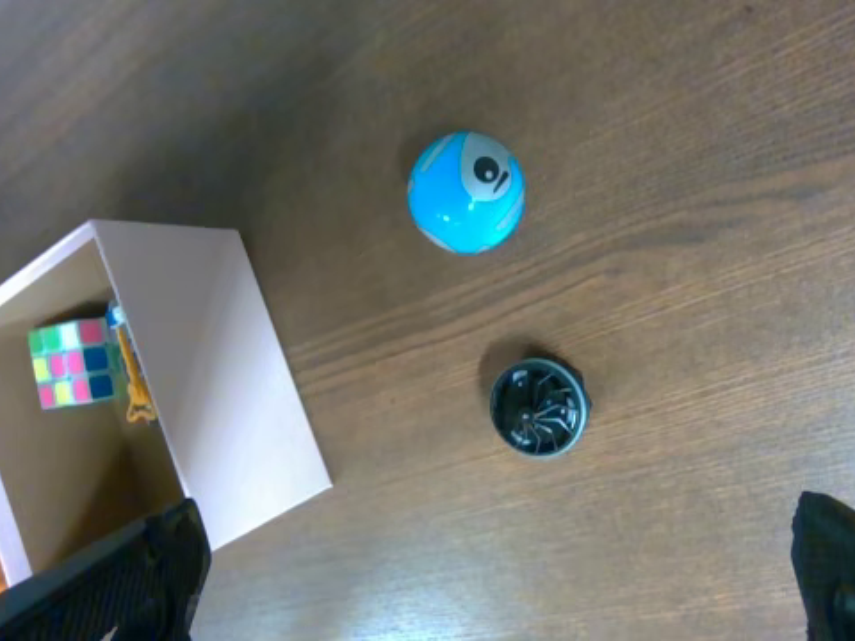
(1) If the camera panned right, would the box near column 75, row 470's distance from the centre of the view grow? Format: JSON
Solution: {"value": "yes"}
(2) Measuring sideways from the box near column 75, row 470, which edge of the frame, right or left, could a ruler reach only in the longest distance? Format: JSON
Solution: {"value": "right"}
